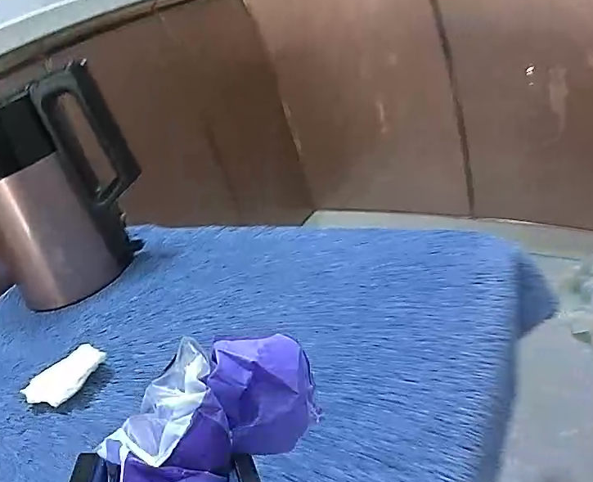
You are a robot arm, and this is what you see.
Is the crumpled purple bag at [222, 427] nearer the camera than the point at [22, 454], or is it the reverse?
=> crumpled purple bag at [222, 427]
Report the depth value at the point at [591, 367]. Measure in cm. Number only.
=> 82.7
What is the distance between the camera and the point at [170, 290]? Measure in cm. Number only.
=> 48.1
